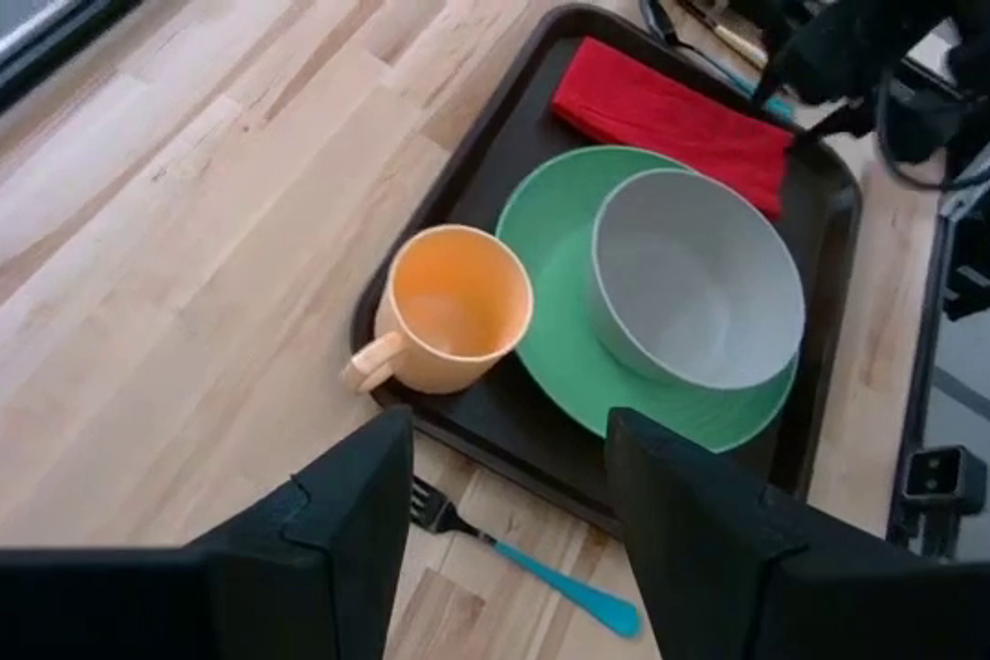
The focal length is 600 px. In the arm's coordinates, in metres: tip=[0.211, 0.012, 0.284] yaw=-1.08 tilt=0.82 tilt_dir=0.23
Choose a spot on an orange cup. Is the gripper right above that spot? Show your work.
Orange cup: pixel (453, 314)
Spot straight below the gripper: (356, 560)
Offset right in the image ≈ 0.054 m
Offset up in the image ≈ 0.163 m
Image right, in the arm's axes = (cos(yaw), sin(yaw)) = (cos(-1.08), sin(-1.08)) = (0.471, -0.882)
Image up, in the arm's axes = (-sin(yaw), cos(yaw)) = (0.882, 0.471)
Move = offset right × image right + offset up × image up = 0.054 × (0.471, -0.882) + 0.163 × (0.882, 0.471) = (0.169, 0.029) m
Target = tip + move = (0.211, 0.012) + (0.169, 0.029) = (0.380, 0.041) m
Length of the move = √(0.169² + 0.029²) = 0.171 m
Lined up (within 0.02 m)? 0.171 ≥ 0.02, so no
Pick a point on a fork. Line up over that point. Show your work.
Fork: pixel (433, 510)
Spot straight below the gripper: (356, 560)
Offset right in the image ≈ 0.046 m
Offset up in the image ≈ 0.031 m
Image right, in the arm's axes = (cos(yaw), sin(yaw)) = (cos(-1.08), sin(-1.08)) = (0.471, -0.882)
Image up, in the arm's axes = (-sin(yaw), cos(yaw)) = (0.882, 0.471)
Move = offset right × image right + offset up × image up = 0.046 × (0.471, -0.882) + 0.031 × (0.882, 0.471) = (0.049, -0.026) m
Target = tip + move = (0.211, 0.012) + (0.049, -0.026) = (0.260, -0.014) m
Length of the move = √(0.049² + (-0.026)²) = 0.055 m
Lined up before moving (within 0.02 m)? 0.055 ≥ 0.02, so no
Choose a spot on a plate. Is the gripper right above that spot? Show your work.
Plate: pixel (589, 384)
Spot straight below the gripper: (356, 560)
Offset right in the image ≈ 0.161 m
Offset up in the image ≈ 0.125 m
Image right, in the arm's axes = (cos(yaw), sin(yaw)) = (cos(-1.08), sin(-1.08)) = (0.471, -0.882)
Image up, in the arm's axes = (-sin(yaw), cos(yaw)) = (0.882, 0.471)
Move = offset right × image right + offset up × image up = 0.161 × (0.471, -0.882) + 0.125 × (0.882, 0.471) = (0.186, -0.083) m
Target = tip + move = (0.211, 0.012) + (0.186, -0.083) = (0.397, -0.071) m
Length of the move = √(0.186² + (-0.083)²) = 0.204 m
Lined up (within 0.02 m)? 0.204 ≥ 0.02, so no
